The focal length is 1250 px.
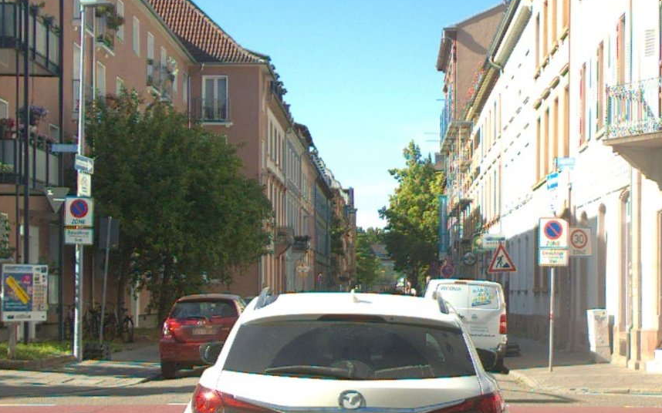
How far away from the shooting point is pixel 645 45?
24.1 meters

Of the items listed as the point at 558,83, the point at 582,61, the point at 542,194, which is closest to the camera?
the point at 582,61

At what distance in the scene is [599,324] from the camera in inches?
1062

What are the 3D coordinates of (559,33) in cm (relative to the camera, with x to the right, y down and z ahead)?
(672, -485, 3655)

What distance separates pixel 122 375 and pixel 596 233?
1224 centimetres

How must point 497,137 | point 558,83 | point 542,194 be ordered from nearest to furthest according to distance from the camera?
1. point 558,83
2. point 542,194
3. point 497,137

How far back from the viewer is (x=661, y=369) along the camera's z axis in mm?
23065

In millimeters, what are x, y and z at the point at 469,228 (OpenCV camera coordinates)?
(8463, 1276, 75764)

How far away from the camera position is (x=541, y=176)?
1653 inches

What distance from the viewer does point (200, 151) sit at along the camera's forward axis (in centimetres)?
3990

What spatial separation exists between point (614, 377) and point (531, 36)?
23.0 metres

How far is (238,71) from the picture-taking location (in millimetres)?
63314

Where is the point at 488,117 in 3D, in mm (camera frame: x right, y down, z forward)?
(7823, -4208, 61568)

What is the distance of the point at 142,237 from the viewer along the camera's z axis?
3806cm

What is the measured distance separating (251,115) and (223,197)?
26.6 m

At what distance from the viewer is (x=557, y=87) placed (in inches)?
1457

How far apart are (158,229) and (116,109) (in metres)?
4.82

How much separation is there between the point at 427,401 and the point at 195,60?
192 feet

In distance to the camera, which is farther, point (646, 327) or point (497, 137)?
point (497, 137)

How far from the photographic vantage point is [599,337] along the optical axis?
26960mm

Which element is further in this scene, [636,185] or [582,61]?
[582,61]

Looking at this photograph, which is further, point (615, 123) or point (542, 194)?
point (542, 194)

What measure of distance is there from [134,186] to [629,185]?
1534 cm
